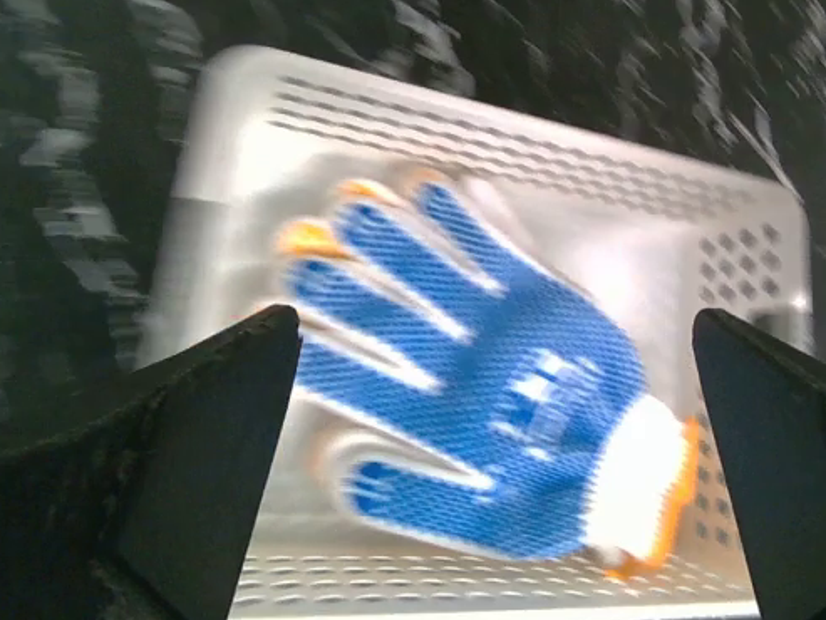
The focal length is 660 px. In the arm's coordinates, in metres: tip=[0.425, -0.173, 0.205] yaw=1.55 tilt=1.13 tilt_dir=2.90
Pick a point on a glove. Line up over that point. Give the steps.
Glove: pixel (446, 342)
Going straight down, the gripper lands at: (349, 351)
Error right in the image ≈ 0.043 m
Error up in the image ≈ 0.005 m
Image right, in the arm's axes = (cos(yaw), sin(yaw)) = (cos(1.55), sin(1.55)) = (0.021, 1.000)
Image up, in the arm's axes = (-sin(yaw), cos(yaw)) = (-1.000, 0.021)
Move = error right * image right + error up * image up = 0.043 * (0.021, 1.000) + 0.005 * (-1.000, 0.021) = (-0.004, 0.043) m
Target = tip + move = (0.425, -0.173) + (-0.004, 0.043) = (0.421, -0.130) m
Distance to move = sqrt((-0.004)^2 + 0.043^2) = 0.043 m
Lined up already (within 0.02 m)? 0.043 >= 0.02, so no
